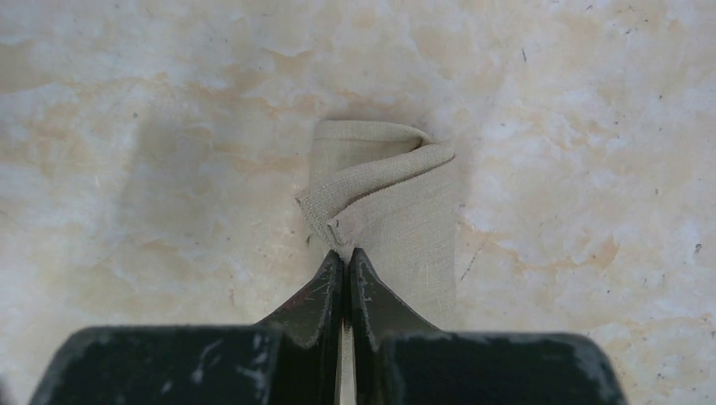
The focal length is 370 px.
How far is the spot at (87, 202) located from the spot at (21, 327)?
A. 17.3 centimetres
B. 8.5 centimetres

B. 8.5 centimetres

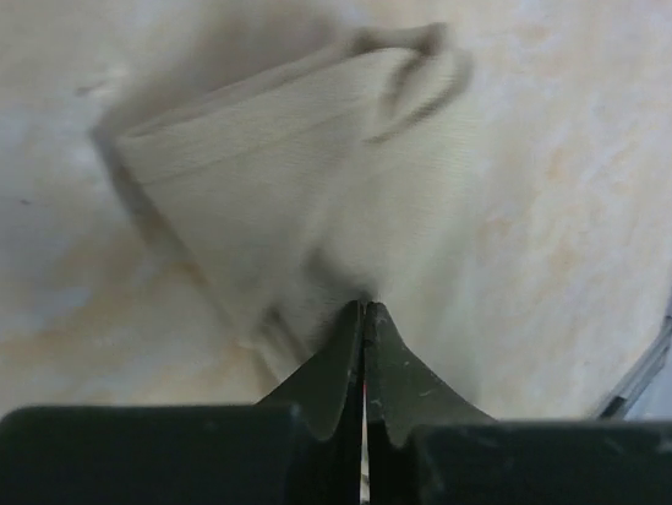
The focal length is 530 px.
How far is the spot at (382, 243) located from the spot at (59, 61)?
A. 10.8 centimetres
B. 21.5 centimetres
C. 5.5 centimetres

A. 10.8 centimetres

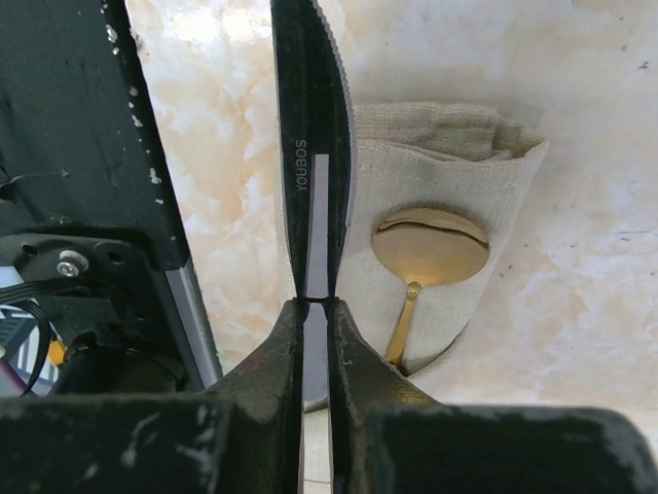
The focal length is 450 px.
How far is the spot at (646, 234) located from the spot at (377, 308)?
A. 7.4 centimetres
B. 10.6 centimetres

B. 10.6 centimetres

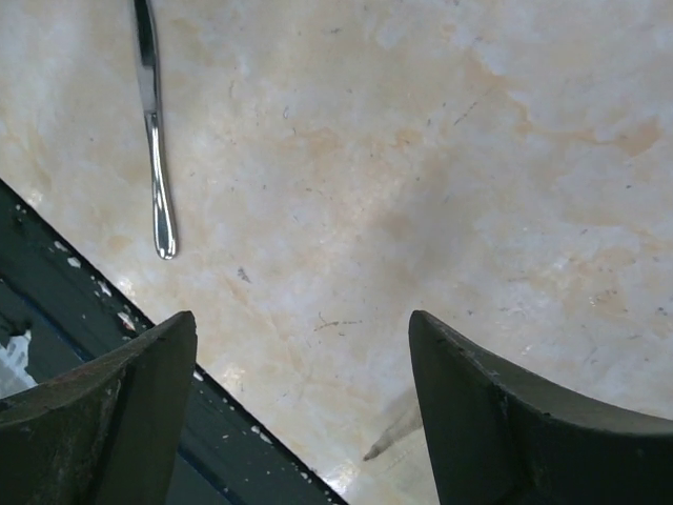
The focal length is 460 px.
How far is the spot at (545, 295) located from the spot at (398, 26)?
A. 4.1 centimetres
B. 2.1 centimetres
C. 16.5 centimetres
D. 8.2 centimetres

C. 16.5 centimetres

